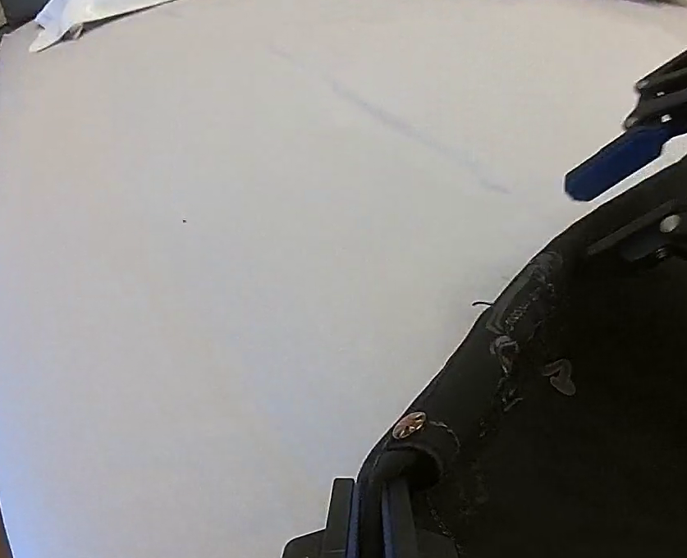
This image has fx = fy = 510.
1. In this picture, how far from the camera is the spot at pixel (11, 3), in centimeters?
103 centimeters
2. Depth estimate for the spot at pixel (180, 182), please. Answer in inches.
14 inches
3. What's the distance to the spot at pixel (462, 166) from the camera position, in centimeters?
35 centimeters
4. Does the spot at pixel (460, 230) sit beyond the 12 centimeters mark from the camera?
yes
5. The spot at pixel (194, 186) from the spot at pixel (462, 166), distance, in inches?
7 inches
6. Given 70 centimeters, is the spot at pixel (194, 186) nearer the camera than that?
yes
